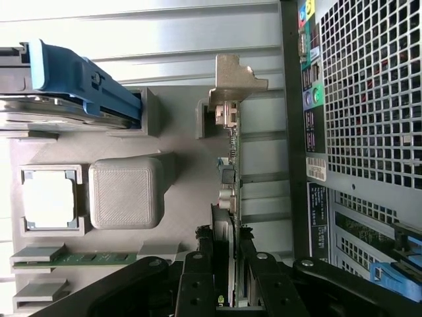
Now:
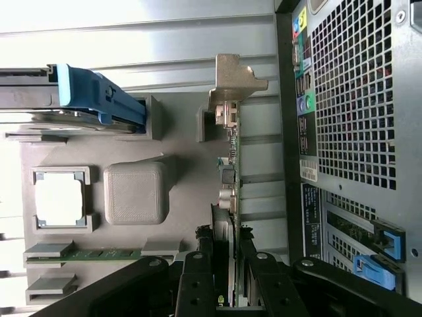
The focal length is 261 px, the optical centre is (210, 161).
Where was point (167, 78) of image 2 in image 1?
[165, 71]
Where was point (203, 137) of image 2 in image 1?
[203, 133]
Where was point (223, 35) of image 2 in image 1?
[224, 25]
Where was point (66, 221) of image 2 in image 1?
[57, 223]
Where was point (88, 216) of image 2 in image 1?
[80, 218]
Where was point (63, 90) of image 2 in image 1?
[36, 70]
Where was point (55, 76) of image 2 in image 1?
[28, 56]
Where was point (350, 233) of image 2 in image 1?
[360, 236]
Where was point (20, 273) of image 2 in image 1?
[8, 278]
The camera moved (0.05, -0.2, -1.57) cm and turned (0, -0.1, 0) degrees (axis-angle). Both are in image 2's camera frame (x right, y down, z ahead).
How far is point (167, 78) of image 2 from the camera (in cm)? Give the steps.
In image 1: (165, 71)
Lens distortion: small
Corrected for the turn = (165, 71) rotated by (0, 0.1, 0) degrees = (165, 71)
Parallax in y = 71 - 78 = -7 px, too small to triangulate
Depth by eye ~ 26.0 cm
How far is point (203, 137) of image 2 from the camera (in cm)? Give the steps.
In image 1: (203, 133)
Lens distortion: small
Corrected for the turn = (203, 133) rotated by (0, 0.1, 0) degrees = (203, 133)
Parallax in y = 133 - 137 = -4 px, too small to triangulate
Depth by eye ~ 22.0 cm
